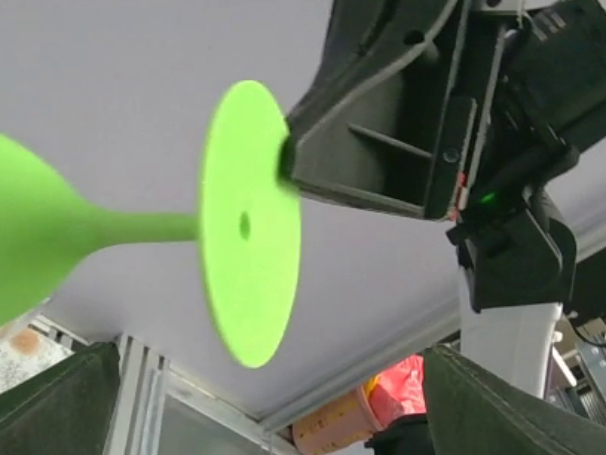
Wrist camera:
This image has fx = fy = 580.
range the point at (x=158, y=439) to the point at (x=3, y=128) (inches) ... 17.1
greater camera distance (the point at (x=444, y=55), the point at (x=3, y=128)) ... point at (x=3, y=128)
3D distance between the point at (x=67, y=116) and the point at (x=45, y=244) (inches) ... 20.1
